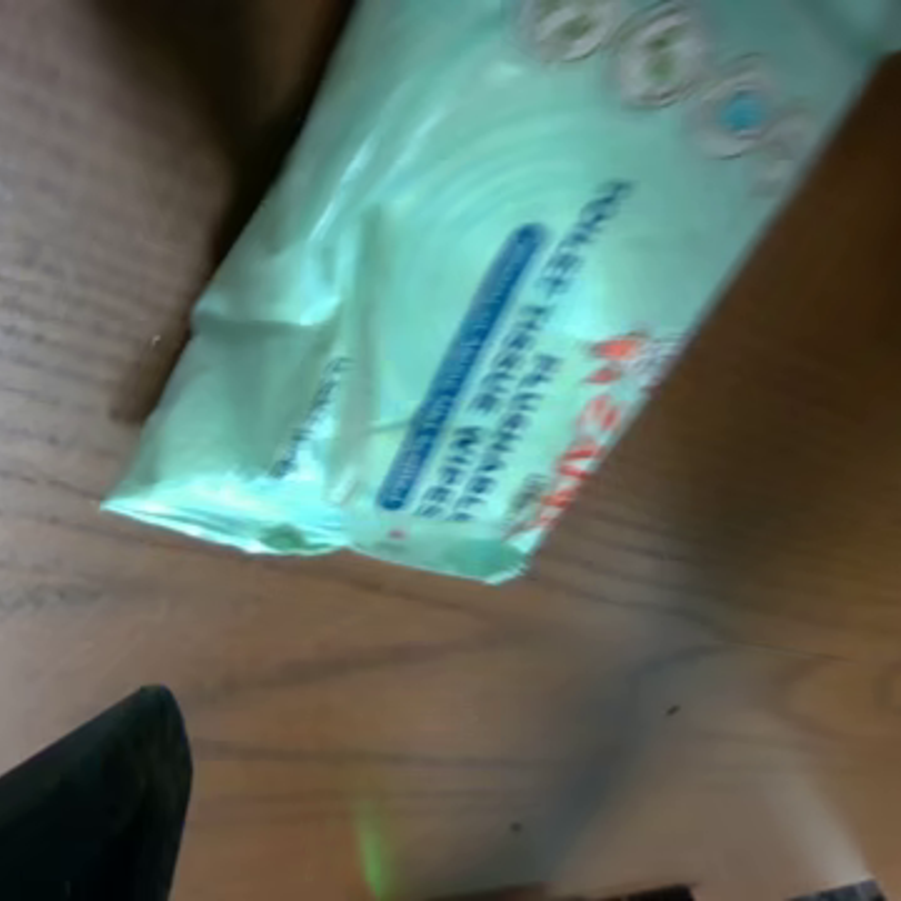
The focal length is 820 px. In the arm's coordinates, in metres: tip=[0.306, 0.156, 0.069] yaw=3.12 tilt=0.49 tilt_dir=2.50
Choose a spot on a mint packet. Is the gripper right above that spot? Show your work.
Mint packet: at (559, 148)
Where the gripper would land: (411, 481)
Error right in the image ≈ 0.025 m
Error up in the image ≈ 0.050 m
Image right, in the arm's axes = (cos(yaw), sin(yaw)) = (cos(3.12), sin(3.12)) = (-1.000, 0.022)
Image up, in the arm's axes = (-sin(yaw), cos(yaw)) = (-0.022, -1.000)
Move = error right × image right + error up × image up = 0.025 × (-1.000, 0.022) + 0.050 × (-0.022, -1.000) = (-0.026, -0.049) m
New position = tip + move = (0.306, 0.156) + (-0.026, -0.049) = (0.280, 0.107) m
Distance to move = √((-0.026)² + (-0.049)²) = 0.055 m
Lined up (within 0.02 m)? 0.055 ≥ 0.02, so no
